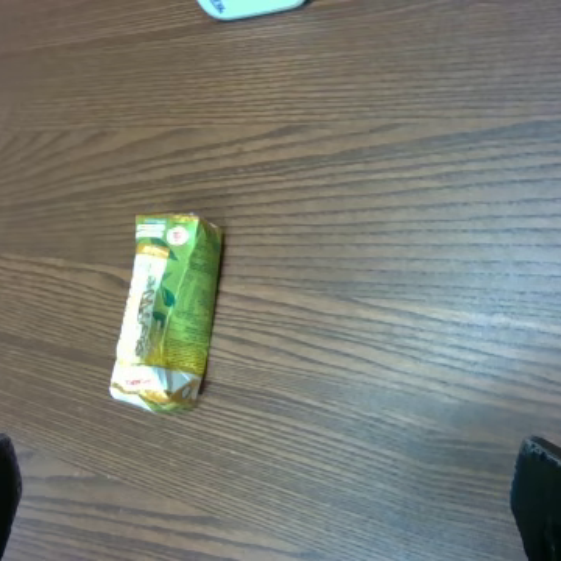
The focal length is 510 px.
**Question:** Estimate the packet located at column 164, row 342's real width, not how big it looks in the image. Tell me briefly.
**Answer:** To fit around the packet located at column 164, row 342, the fingers should spread 0.060 m.

